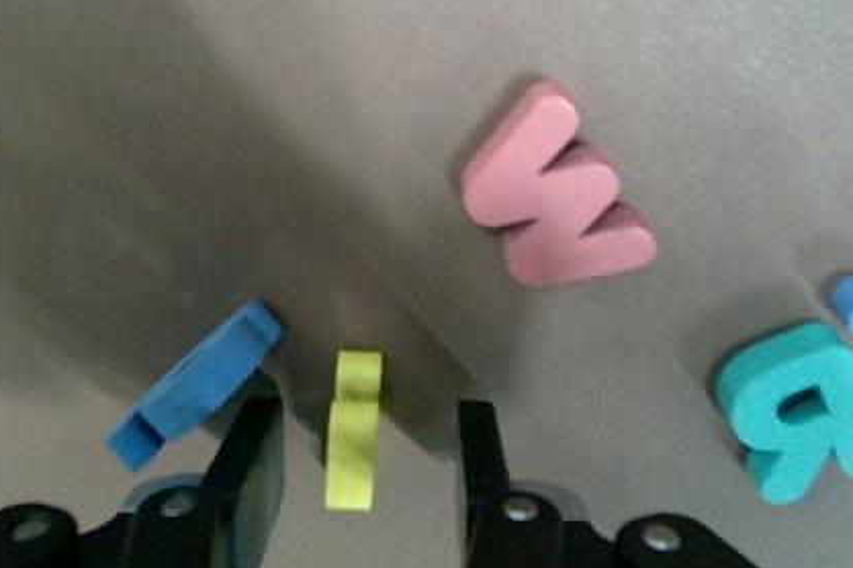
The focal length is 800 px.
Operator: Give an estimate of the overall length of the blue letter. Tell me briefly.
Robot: close to 0.038 m
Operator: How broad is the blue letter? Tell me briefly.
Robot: 0.011 m wide.
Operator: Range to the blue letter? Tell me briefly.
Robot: About 0.139 m from the camera.
